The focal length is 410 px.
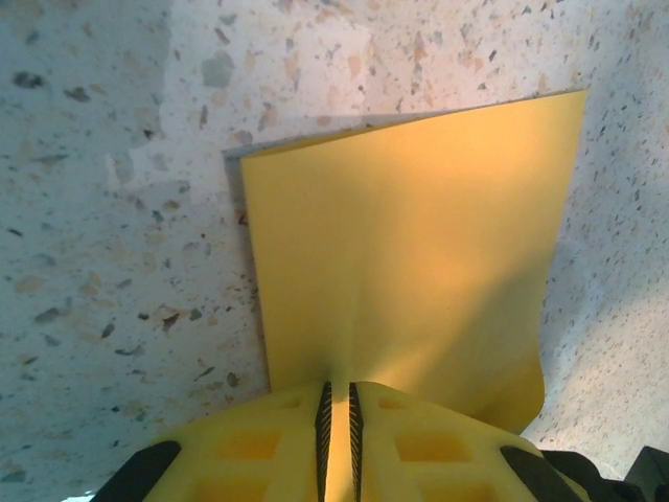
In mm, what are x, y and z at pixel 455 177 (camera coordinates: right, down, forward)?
(27, -16, 91)

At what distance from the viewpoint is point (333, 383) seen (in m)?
0.094

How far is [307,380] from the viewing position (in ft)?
0.289

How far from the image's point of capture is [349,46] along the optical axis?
2.62 inches

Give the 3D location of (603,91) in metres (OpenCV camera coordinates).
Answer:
(0.074, -0.044, 0.111)

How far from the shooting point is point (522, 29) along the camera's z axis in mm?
86

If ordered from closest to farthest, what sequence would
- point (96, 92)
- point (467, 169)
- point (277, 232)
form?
point (96, 92) → point (277, 232) → point (467, 169)

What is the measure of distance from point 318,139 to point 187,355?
0.044 meters

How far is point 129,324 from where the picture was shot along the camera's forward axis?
0.063 meters

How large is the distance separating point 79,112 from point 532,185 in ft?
0.338

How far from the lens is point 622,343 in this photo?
0.197 meters

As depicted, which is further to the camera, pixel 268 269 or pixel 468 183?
pixel 468 183

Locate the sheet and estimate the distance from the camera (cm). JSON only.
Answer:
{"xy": [408, 241], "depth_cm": 9.0}

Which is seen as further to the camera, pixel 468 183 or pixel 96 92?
pixel 468 183

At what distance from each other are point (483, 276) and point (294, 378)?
0.194ft

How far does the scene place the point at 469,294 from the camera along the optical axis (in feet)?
0.364

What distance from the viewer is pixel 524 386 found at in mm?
150

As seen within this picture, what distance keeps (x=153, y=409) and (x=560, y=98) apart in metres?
0.115
